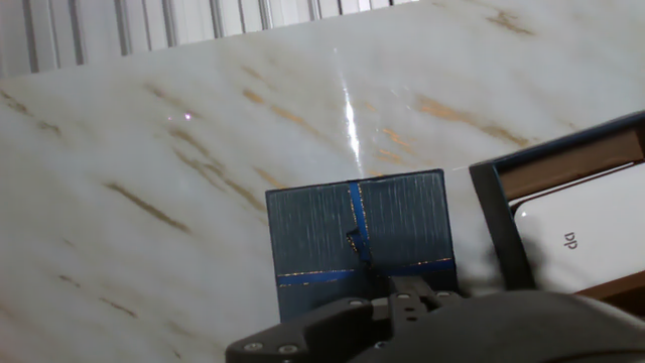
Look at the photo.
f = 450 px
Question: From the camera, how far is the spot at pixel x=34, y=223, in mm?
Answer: 432 mm.

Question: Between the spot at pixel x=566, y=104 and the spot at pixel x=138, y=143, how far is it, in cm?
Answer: 38.8 cm.

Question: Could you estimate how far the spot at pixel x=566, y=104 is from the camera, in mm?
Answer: 401 mm.

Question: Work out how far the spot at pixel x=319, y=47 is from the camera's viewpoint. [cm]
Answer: 41.6 cm.

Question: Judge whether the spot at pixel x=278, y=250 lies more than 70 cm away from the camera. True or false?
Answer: False.

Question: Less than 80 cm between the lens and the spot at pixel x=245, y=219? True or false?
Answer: True.

